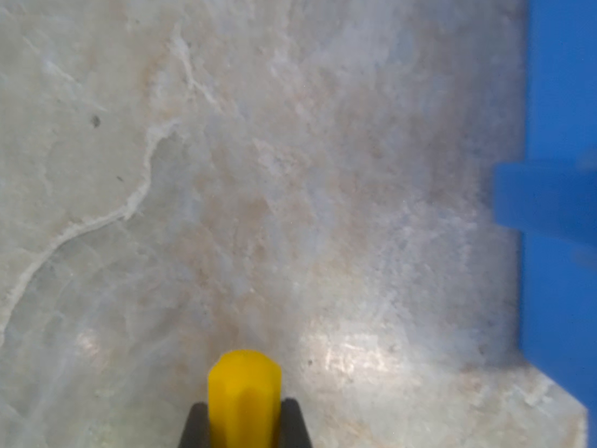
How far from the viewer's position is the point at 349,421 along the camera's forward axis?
0.376 feet

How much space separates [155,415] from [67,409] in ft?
0.079

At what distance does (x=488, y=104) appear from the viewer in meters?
0.106

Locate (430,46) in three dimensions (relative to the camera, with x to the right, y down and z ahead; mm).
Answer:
(33, -43, 100)

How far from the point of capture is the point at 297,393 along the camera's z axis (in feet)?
0.358

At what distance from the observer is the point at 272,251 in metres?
0.100

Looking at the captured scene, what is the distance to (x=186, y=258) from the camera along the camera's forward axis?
95mm

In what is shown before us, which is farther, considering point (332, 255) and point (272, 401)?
point (332, 255)

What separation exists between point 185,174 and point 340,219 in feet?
0.142

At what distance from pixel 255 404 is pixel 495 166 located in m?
0.084

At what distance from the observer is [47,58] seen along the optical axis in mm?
79

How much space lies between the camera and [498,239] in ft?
0.373

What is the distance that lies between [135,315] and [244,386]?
0.036 meters

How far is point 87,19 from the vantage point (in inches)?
3.13

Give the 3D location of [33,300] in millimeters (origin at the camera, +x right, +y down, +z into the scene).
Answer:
(-70, 19, 87)

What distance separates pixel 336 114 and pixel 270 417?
0.071m

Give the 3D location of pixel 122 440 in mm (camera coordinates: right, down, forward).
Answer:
(-51, 58, 99)

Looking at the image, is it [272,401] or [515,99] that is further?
[515,99]

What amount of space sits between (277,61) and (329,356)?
0.255 feet

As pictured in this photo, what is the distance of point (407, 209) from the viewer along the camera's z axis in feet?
0.348

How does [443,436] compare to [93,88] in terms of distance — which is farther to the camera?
[443,436]
